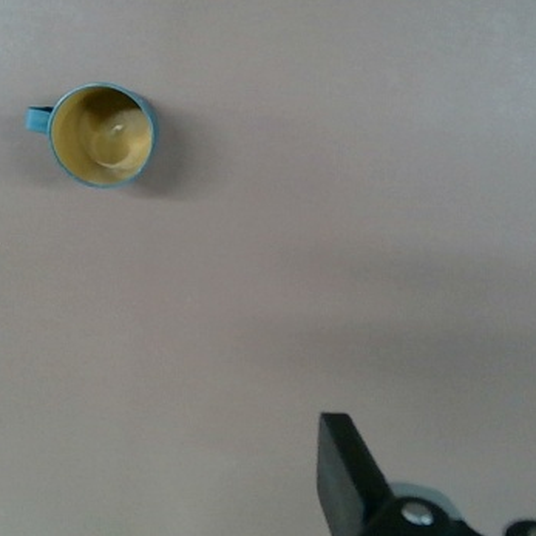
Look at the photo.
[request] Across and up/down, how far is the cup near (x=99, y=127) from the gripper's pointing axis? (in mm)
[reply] 68 left; 88 up
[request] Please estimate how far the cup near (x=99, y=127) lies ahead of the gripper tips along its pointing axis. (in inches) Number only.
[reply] 16.1
